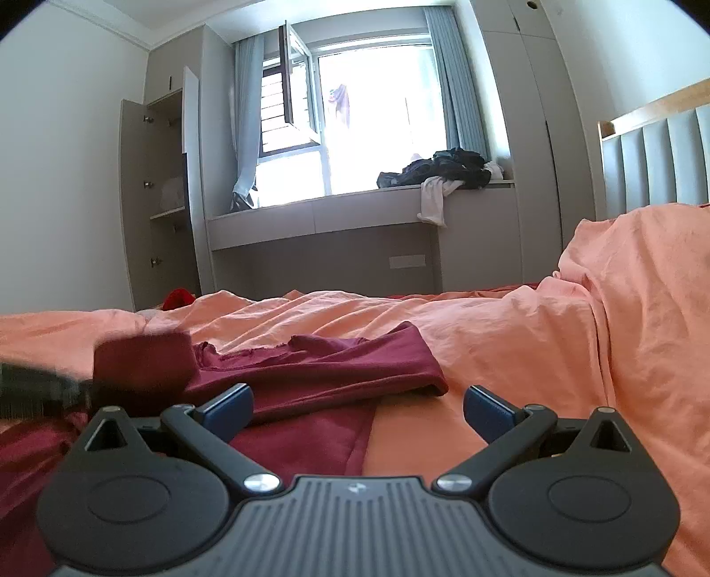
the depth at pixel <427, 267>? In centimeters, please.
223.3
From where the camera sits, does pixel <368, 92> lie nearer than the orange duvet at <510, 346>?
No.
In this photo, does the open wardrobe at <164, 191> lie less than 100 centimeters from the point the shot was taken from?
No.
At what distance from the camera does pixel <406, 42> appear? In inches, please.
76.1
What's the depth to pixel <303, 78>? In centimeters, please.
206.5
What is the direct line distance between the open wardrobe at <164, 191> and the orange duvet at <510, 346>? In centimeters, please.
239.6
